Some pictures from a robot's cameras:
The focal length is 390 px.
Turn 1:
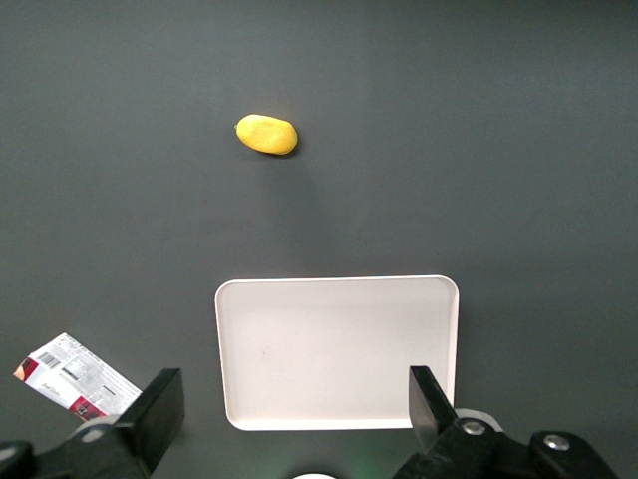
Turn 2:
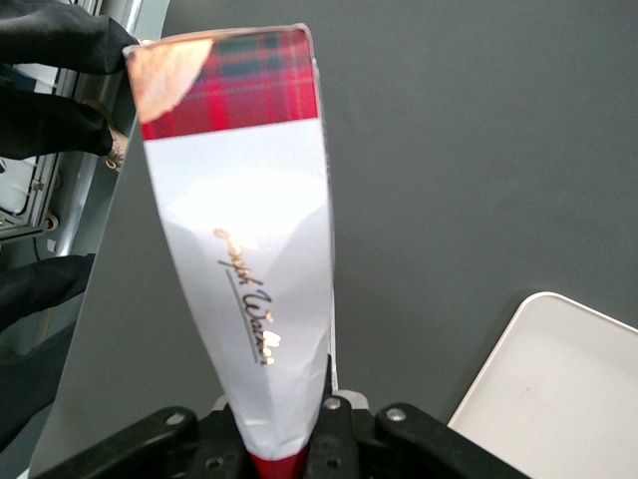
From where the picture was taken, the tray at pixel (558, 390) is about 48.7 cm away.
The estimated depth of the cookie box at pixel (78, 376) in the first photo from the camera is 58.7 cm.
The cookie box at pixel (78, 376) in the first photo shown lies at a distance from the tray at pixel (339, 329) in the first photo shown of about 40.7 cm.
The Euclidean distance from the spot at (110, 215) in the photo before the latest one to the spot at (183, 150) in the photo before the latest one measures 15.5 cm.
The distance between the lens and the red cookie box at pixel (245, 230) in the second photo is 8.2 cm.
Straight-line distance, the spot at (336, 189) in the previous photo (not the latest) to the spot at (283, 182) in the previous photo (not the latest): 7.9 cm.
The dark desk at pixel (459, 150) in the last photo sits 44.7 cm from the camera.
